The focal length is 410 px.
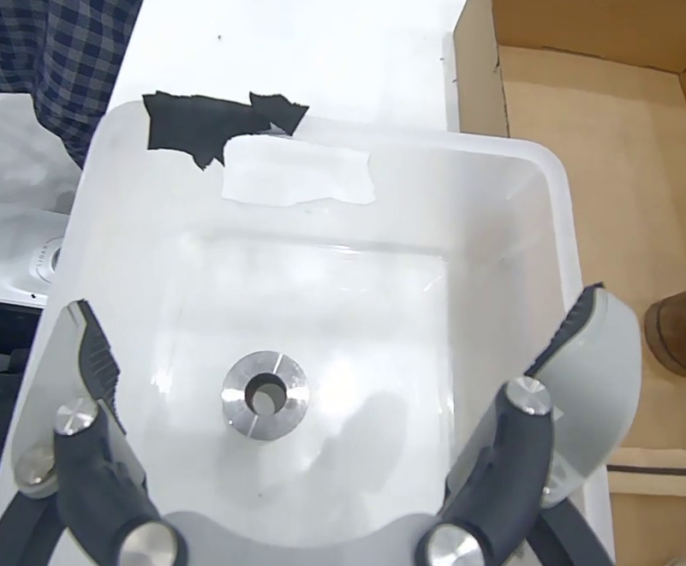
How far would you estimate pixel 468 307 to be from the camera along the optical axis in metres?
0.247

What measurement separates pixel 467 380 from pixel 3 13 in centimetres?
49.3

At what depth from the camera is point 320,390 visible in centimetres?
23.2

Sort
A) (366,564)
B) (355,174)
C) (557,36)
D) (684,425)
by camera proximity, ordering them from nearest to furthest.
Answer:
(366,564)
(355,174)
(684,425)
(557,36)

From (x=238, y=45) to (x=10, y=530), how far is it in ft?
1.105

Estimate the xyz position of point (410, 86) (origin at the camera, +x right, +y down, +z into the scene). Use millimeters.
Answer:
(51, -153, 317)

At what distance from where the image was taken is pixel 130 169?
0.590 ft

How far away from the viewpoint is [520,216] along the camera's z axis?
19.5 centimetres

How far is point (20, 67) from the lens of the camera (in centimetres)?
39.3

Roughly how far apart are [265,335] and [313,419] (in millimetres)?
55

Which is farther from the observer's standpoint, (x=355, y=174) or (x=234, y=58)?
(x=234, y=58)

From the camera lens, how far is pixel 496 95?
0.790 ft

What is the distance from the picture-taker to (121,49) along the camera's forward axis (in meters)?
0.381

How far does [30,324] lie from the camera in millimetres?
482

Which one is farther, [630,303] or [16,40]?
[16,40]

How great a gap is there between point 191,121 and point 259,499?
188 mm

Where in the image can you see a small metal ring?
(263, 395)

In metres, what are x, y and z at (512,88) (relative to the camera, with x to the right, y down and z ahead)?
(0.132, -0.152, 0.320)
